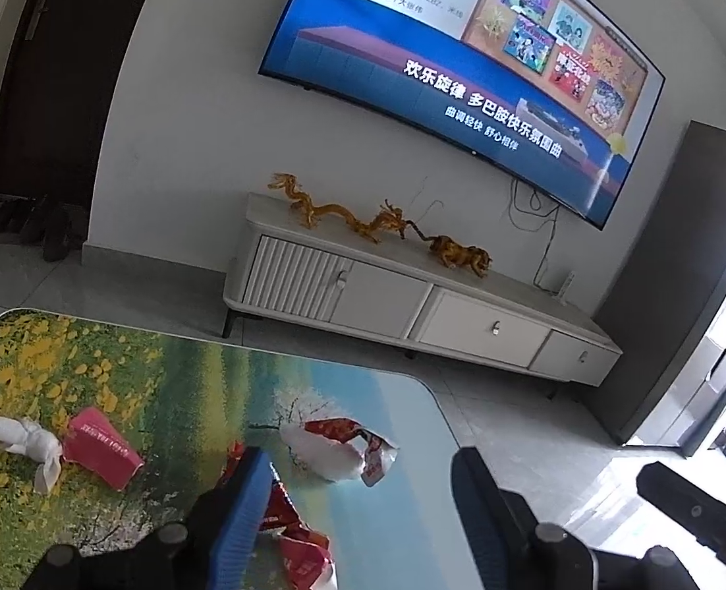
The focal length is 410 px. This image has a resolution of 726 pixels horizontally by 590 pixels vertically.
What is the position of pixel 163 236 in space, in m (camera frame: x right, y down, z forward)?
(-0.715, -0.227, 1.332)

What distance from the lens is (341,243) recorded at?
47.47 inches

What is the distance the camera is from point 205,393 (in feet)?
1.26

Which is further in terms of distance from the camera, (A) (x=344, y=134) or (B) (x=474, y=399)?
(B) (x=474, y=399)

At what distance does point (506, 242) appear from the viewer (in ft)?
5.42

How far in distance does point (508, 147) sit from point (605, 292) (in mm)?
1103

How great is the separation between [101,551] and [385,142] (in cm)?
136.2

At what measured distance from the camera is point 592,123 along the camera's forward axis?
1365 millimetres

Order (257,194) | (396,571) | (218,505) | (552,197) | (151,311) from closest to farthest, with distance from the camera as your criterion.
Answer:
1. (218,505)
2. (396,571)
3. (151,311)
4. (257,194)
5. (552,197)

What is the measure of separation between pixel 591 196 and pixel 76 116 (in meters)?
2.42

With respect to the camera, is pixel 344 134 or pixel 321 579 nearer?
pixel 321 579

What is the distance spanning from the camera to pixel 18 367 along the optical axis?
29.5 cm

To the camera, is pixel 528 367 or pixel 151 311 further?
pixel 528 367

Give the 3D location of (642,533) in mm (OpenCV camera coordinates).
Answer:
(1114, 887, 1094)

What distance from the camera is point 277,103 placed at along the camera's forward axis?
120.1 centimetres

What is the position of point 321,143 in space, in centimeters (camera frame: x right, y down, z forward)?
(-13.6, -51.2, 129.1)

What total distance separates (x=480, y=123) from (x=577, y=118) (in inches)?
17.79

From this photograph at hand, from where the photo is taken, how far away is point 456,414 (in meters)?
1.36

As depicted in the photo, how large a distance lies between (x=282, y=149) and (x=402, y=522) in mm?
1216

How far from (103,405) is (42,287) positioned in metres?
1.17

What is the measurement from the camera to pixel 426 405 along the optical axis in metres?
0.51

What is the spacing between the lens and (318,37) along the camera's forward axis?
1068mm

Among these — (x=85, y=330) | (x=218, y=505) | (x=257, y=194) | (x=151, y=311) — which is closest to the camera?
(x=218, y=505)
